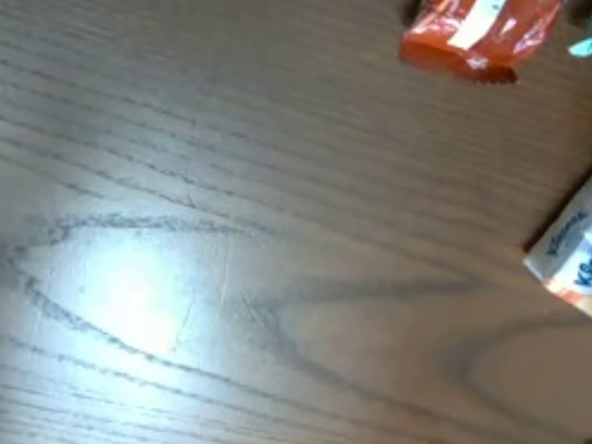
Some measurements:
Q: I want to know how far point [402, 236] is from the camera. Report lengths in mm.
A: about 334 mm
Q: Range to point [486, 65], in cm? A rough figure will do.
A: about 29 cm
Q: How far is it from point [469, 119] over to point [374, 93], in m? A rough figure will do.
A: about 0.04 m
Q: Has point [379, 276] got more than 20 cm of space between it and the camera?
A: yes
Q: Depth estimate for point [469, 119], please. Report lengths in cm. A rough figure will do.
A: about 31 cm
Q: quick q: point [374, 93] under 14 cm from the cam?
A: no
